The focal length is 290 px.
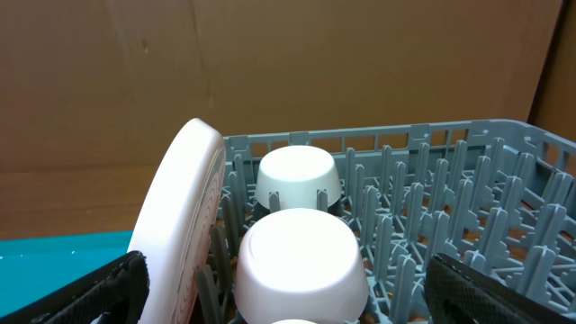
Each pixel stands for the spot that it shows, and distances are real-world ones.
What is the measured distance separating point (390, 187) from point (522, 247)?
0.167 metres

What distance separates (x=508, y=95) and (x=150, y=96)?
0.704 meters

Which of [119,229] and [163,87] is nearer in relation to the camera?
[119,229]

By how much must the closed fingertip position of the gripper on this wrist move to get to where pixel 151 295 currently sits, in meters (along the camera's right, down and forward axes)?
(-0.057, 0.023, 0.030)

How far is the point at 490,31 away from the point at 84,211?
2.537ft

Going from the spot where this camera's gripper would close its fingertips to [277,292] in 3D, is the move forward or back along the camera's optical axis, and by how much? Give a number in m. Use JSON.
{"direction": "forward", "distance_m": 0.109}

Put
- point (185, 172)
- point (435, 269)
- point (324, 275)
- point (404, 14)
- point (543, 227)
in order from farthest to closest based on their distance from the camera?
point (404, 14) > point (543, 227) > point (324, 275) > point (185, 172) > point (435, 269)

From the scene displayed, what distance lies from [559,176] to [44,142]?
89.8 centimetres

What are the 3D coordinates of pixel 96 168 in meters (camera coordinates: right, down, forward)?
(-0.415, 0.018, 0.638)

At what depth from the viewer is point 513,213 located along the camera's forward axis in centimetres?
35.8

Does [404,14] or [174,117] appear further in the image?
[174,117]

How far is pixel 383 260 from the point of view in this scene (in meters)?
0.287

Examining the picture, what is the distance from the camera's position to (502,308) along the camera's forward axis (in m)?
0.062

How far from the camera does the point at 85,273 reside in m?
0.350

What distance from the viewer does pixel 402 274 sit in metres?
0.220

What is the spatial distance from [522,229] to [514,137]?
0.535 ft

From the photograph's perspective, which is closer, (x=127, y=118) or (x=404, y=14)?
(x=404, y=14)

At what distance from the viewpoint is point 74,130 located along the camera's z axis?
1.987 feet

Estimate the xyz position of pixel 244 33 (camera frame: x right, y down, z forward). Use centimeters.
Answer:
(-7.4, -22.9, 52.5)

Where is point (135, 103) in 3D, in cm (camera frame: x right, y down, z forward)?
(-30.0, -11.4, 58.0)

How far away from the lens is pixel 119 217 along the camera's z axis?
1.502 feet

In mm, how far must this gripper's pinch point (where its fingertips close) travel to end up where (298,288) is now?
121

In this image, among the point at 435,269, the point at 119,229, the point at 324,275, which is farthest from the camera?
the point at 119,229

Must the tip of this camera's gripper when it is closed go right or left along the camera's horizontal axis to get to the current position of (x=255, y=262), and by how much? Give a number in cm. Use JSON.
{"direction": "left", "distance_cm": 2.3}

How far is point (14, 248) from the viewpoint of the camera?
1.291 ft

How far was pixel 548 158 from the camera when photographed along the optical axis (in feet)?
1.292

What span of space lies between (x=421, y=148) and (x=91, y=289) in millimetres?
460
